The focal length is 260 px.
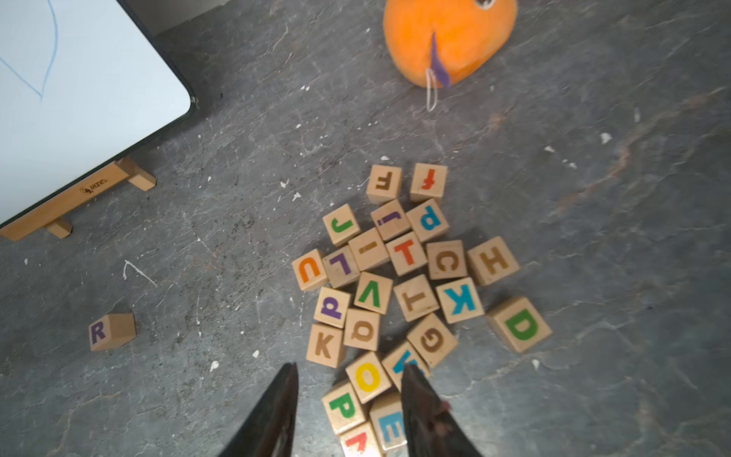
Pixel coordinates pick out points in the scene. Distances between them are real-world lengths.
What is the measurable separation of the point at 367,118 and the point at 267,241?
18.1cm

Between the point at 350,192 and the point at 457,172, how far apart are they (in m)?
0.116

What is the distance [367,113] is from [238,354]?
0.295 meters

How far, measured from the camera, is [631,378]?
0.658 feet

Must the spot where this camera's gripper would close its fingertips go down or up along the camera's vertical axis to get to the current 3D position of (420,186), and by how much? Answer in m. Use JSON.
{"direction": "up", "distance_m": 0.088}

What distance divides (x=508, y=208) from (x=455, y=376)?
0.154 m

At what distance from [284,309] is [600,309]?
11.45 inches

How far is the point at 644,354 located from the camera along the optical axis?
0.202 m

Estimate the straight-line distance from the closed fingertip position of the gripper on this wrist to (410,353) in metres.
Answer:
0.134

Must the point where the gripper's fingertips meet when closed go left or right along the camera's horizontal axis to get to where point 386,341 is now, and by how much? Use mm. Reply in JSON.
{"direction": "right", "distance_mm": 31}

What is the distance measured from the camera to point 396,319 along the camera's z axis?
0.813 ft

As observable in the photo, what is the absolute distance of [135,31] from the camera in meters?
0.244

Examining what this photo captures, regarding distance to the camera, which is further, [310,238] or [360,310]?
[310,238]

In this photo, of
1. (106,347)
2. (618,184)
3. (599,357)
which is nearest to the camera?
(599,357)

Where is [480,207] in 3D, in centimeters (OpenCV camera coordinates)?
(12.6, -2.0, 25.4)

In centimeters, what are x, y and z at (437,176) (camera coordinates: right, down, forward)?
(7.9, -4.6, 24.1)

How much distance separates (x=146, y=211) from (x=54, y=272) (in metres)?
0.168

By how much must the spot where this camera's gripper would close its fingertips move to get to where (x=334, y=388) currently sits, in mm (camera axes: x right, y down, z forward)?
(-17, 79, 127)

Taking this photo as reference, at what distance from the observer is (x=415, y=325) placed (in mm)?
219

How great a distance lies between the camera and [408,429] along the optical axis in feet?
0.281

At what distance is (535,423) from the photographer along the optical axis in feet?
0.681

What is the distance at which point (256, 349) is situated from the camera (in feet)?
0.900

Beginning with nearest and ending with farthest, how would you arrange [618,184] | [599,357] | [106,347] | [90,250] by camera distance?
1. [599,357]
2. [618,184]
3. [106,347]
4. [90,250]

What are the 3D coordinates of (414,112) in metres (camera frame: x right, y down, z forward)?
(0.070, -0.125, 0.295)

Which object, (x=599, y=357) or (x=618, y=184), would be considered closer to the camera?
(x=599, y=357)

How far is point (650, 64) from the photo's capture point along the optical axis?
25.0cm

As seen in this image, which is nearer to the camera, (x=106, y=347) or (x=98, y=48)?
(x=98, y=48)
